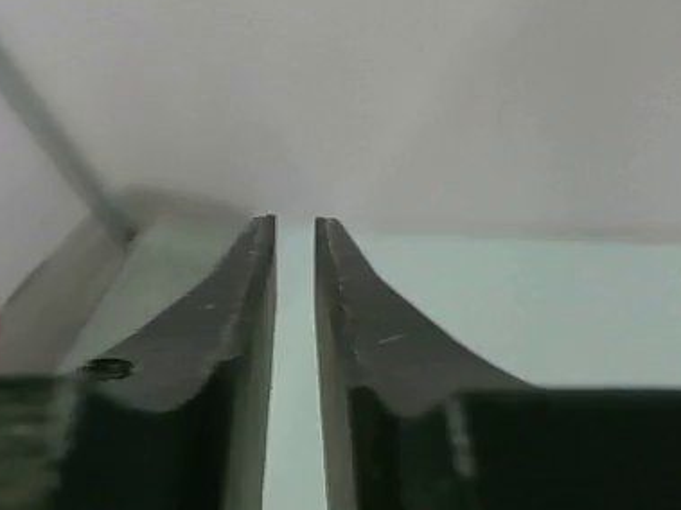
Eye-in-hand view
Checking the point at (619, 318) against the point at (565, 85), the farther from the camera turns out to be the point at (619, 318).
Checking the point at (538, 67) against the point at (90, 110), the farther from the camera turns out to be the point at (90, 110).
Checking the point at (229, 4) against the point at (182, 99), the farther from the camera turns out to be the point at (182, 99).
Relative to the camera, the point at (110, 266) sits at a depth of 113.5 cm.
